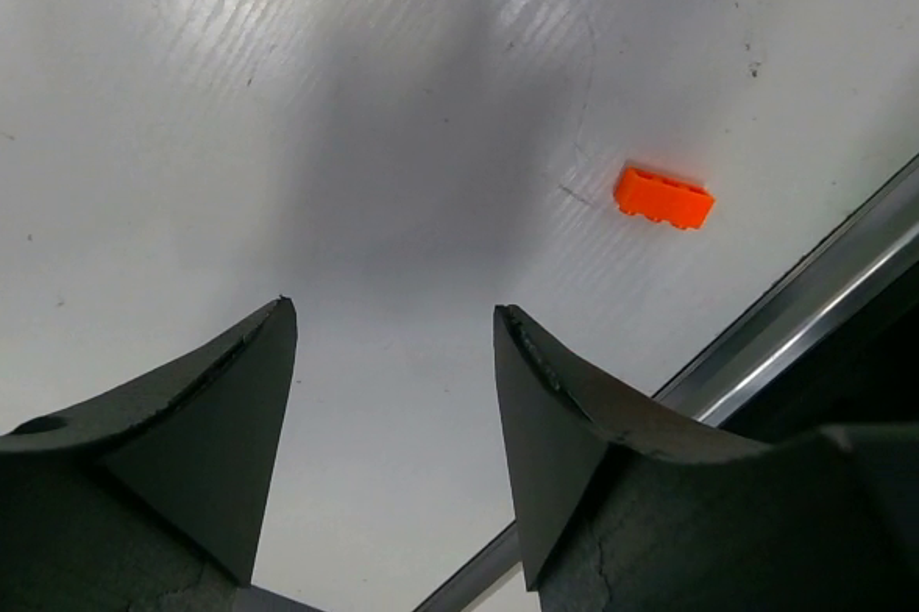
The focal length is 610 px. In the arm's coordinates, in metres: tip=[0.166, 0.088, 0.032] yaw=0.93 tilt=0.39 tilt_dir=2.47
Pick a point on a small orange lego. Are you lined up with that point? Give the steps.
Small orange lego: pixel (649, 194)
Going straight down, the gripper lands at: (396, 253)
Offset right in the picture ≈ 0.069 m
Offset up in the picture ≈ 0.021 m
Picture right, in the arm's axes = (cos(yaw), sin(yaw)) = (cos(0.93), sin(0.93)) = (0.598, 0.802)
Picture up, in the arm's axes = (-sin(yaw), cos(yaw)) = (-0.802, 0.598)
Move = offset right × picture right + offset up × picture up = 0.069 × (0.598, 0.802) + 0.021 × (-0.802, 0.598) = (0.024, 0.068) m
Goal = tip + move = (0.166, 0.088) + (0.024, 0.068) = (0.190, 0.156) m
Distance to move = √(0.024² + 0.068²) = 0.072 m
Lined up (within 0.02 m)? 0.072 ≥ 0.02, so no
